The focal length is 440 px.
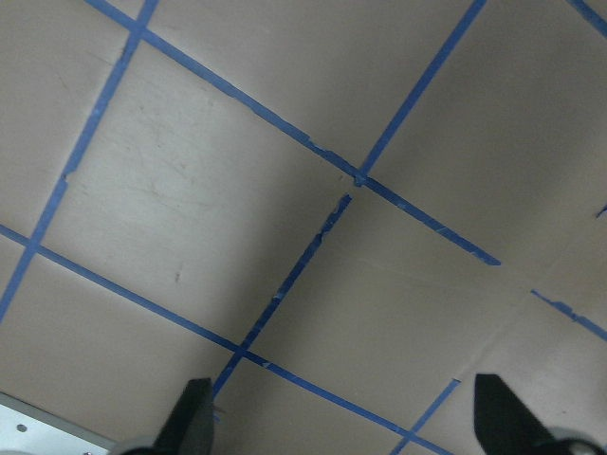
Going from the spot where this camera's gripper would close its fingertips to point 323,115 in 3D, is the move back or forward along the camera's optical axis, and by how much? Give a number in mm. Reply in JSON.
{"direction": "forward", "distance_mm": 258}

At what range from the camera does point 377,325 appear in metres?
0.499

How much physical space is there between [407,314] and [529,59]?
286 mm

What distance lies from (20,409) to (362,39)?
1.793 ft

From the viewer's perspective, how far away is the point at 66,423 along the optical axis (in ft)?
1.694

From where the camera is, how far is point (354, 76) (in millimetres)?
409

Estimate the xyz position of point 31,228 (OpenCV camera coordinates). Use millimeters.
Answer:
(-274, 0, 439)

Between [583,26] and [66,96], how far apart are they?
0.480 meters

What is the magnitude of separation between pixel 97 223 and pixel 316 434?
35.8 cm

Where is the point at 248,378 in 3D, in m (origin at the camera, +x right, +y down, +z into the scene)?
(-0.068, 0.174, 0.513)

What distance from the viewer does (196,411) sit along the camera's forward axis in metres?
0.126

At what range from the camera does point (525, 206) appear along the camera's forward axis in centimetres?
46.1

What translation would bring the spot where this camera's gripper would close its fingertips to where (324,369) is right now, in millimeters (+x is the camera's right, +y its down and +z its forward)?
(9, 106, 354)

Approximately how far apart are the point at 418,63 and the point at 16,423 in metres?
0.587

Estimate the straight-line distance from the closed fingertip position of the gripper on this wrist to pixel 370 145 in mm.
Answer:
309

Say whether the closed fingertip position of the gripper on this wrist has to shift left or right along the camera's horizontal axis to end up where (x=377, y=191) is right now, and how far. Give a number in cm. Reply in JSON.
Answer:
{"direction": "right", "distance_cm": 6.0}

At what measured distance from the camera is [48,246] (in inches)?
17.58

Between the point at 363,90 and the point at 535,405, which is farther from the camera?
the point at 535,405

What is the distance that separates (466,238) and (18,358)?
50.9 cm

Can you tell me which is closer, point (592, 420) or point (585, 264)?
point (585, 264)

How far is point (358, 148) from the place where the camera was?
16.98 inches

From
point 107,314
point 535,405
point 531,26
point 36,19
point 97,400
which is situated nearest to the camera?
point 36,19

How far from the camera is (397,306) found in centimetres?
49.2

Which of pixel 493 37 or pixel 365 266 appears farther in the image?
pixel 365 266

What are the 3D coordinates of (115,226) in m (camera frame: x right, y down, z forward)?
(-0.192, -0.003, 0.443)

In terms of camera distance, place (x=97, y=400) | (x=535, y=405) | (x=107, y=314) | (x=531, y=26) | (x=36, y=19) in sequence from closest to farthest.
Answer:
(x=36, y=19)
(x=531, y=26)
(x=107, y=314)
(x=97, y=400)
(x=535, y=405)

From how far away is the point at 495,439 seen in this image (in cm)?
12.9
